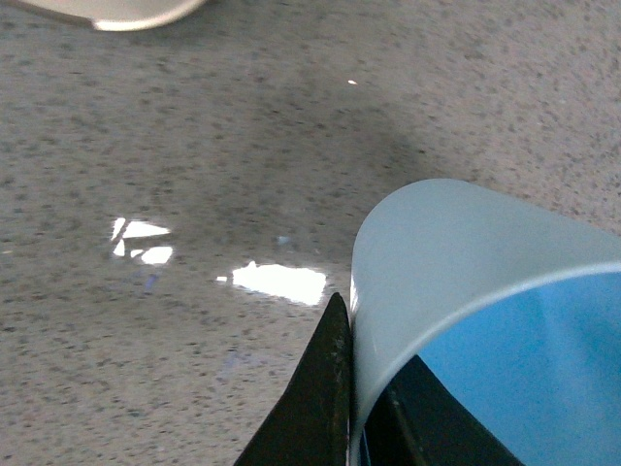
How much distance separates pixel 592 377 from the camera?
0.116 m

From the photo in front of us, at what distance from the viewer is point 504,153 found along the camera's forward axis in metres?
0.187

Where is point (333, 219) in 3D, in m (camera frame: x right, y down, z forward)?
(0.010, -0.008, 0.173)

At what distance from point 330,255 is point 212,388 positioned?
81 millimetres

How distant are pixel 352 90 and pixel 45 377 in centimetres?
17.3

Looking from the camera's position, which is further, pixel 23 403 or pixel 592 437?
pixel 23 403

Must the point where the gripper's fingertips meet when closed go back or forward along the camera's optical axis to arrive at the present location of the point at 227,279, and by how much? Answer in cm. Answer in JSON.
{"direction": "forward", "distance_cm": 6.5}

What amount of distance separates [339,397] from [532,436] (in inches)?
3.45

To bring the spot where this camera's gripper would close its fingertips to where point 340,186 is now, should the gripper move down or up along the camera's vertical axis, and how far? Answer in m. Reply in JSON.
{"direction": "up", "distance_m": 0.044}

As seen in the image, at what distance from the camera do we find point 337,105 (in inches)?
6.43

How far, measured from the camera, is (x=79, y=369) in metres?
0.159

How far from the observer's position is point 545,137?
0.628 feet

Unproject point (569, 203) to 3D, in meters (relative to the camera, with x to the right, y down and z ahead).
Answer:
(0.136, -0.019, 0.202)

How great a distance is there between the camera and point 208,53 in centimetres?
14.8

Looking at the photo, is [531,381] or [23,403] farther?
[23,403]

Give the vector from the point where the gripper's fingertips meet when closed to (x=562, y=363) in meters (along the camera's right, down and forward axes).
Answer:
(0.072, 0.019, 0.021)

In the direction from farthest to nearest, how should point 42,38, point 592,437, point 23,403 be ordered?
point 23,403, point 42,38, point 592,437

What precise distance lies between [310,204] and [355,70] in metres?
0.059

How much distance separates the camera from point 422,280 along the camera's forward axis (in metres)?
0.076

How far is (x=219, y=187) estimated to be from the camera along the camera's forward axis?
0.158 m

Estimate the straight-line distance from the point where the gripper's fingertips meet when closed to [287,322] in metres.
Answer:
0.080

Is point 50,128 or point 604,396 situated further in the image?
point 50,128

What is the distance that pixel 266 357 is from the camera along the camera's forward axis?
0.178m

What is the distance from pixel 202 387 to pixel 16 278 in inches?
3.41

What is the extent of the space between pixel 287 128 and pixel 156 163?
0.054 m

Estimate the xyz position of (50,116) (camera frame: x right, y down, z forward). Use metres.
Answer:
(-0.094, -0.045, 0.139)

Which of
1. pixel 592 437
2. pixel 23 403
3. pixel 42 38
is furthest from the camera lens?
pixel 23 403
